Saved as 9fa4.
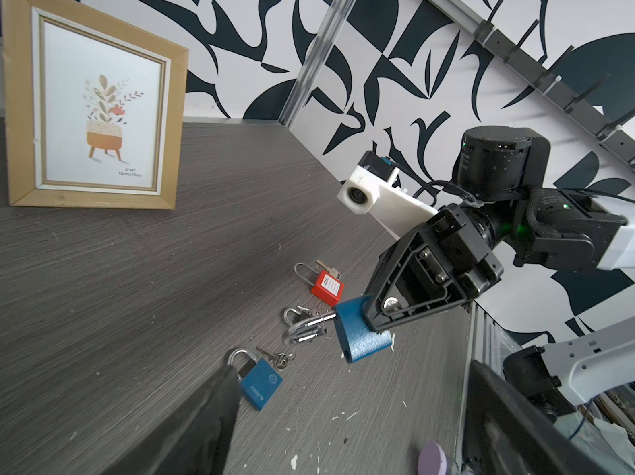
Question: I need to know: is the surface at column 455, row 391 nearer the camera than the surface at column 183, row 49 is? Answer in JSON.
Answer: {"result": false}

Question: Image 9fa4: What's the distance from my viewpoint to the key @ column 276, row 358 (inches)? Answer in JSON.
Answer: {"result_in": 13.6}

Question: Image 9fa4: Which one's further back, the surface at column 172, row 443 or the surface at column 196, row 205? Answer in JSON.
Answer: {"result": "surface at column 196, row 205"}

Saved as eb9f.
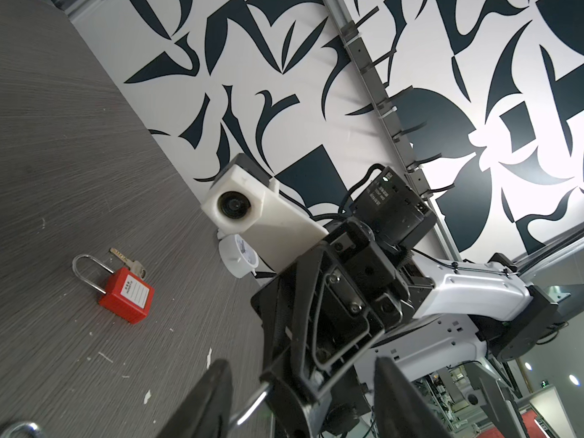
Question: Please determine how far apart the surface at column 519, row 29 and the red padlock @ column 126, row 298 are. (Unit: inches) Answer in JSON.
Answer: {"result_in": 33.2}

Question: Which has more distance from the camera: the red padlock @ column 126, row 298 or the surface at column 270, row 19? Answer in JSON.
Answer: {"result": "surface at column 270, row 19"}

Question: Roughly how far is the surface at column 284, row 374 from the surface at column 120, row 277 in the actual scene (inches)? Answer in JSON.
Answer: {"result_in": 10.1}

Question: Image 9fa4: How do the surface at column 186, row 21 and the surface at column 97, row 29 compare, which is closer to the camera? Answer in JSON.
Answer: {"result": "surface at column 97, row 29"}

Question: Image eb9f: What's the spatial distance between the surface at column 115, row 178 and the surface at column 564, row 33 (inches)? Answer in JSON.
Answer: {"result_in": 35.8}

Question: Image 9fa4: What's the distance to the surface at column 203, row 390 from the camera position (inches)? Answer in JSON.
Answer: {"result_in": 3.4}

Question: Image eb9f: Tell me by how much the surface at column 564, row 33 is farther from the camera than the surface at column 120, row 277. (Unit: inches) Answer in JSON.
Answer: {"result_in": 10.7}

